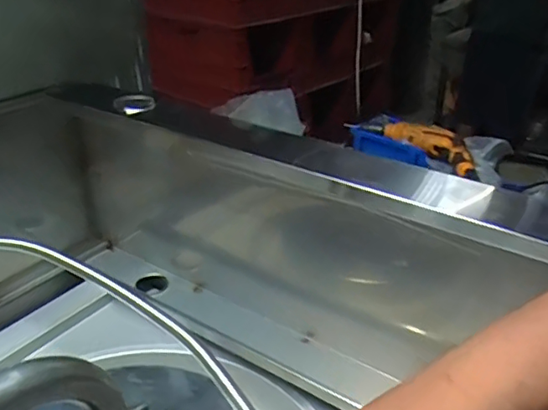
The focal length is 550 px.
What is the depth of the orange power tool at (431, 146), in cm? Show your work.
Edge pixels: (388, 123), (473, 170)
Physical size parallel to the image plane ≈ 23.2 cm
Apparent size = √((473 − 388)² + (170 − 123)²) = 97 px
Distance = focal length × physical size ÷ apparent size = 550 × 23.2 ÷ 97 = 131.5 cm
